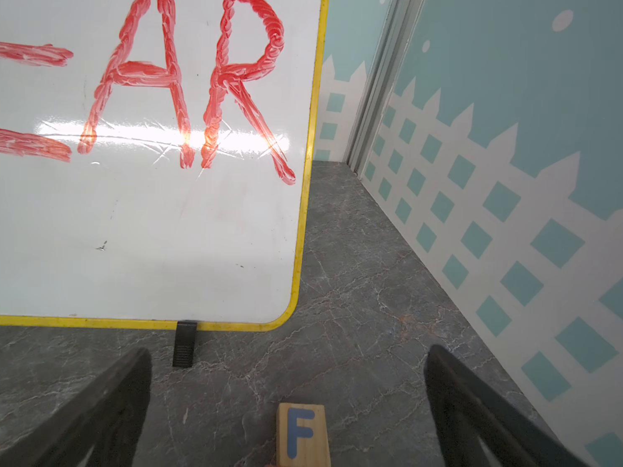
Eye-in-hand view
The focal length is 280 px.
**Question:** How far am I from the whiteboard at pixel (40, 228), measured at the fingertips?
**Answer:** 19.5 centimetres from the fingertips.

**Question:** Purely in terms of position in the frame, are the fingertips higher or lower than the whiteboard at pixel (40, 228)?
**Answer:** In the frame, the fingertips appear lower than the whiteboard at pixel (40, 228).

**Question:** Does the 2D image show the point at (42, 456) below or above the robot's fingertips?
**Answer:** The point at (42, 456) appears below the robot's fingertips in the 2D image.

